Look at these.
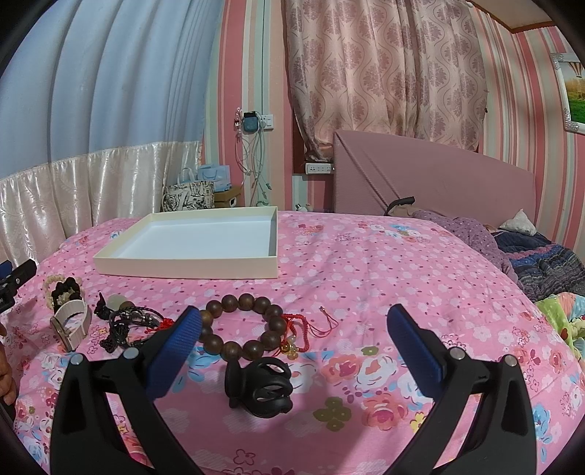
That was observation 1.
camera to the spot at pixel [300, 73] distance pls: roughly 0.942 m
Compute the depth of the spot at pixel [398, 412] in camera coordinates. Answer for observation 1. roughly 0.125 m
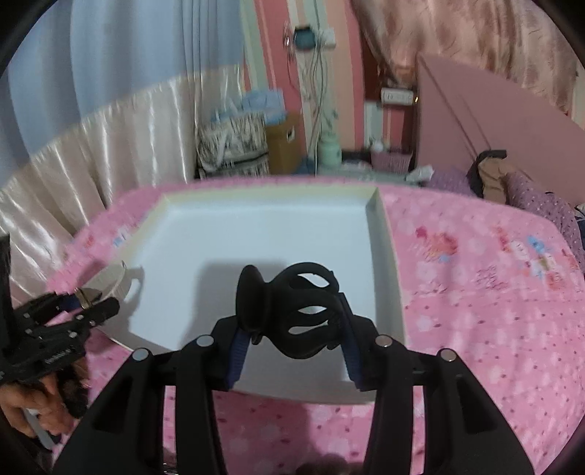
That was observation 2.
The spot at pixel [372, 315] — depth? roughly 0.193 m
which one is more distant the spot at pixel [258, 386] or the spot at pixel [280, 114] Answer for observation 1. the spot at pixel [280, 114]
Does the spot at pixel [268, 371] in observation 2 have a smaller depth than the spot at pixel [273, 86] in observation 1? yes
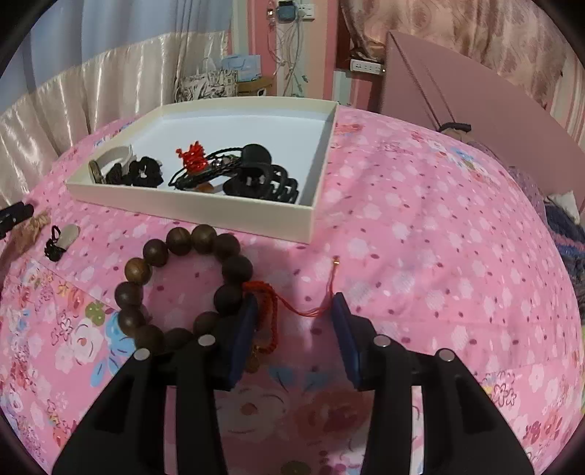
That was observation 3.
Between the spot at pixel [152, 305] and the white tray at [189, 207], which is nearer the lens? the spot at pixel [152, 305]
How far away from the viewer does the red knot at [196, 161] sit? roughly 0.153 m
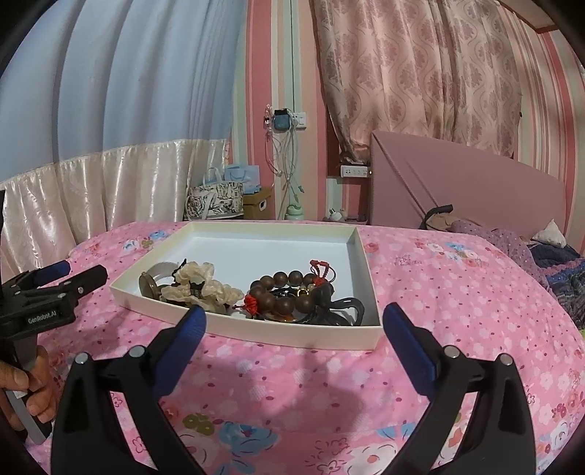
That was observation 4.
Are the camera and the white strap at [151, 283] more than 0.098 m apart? yes
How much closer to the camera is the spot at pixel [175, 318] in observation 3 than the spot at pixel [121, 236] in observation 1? 0.251 m
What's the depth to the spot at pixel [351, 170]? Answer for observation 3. roughly 0.207 m
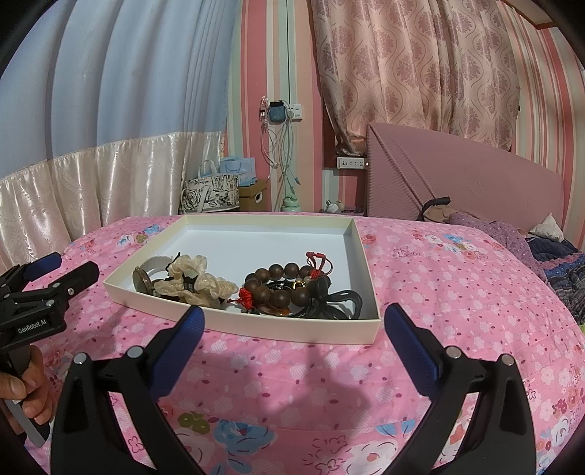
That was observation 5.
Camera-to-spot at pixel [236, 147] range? roughly 1.160 m
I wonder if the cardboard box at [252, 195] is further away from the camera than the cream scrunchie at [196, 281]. yes
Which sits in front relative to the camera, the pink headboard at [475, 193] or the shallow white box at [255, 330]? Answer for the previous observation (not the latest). the shallow white box
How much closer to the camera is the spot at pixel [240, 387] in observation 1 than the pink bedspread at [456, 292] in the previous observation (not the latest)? 0.107 m
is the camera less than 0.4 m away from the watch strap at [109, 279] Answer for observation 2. yes
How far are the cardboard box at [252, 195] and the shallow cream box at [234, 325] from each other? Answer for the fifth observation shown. roughly 0.880 m
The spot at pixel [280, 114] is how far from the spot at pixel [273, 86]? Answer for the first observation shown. roughly 0.187 m
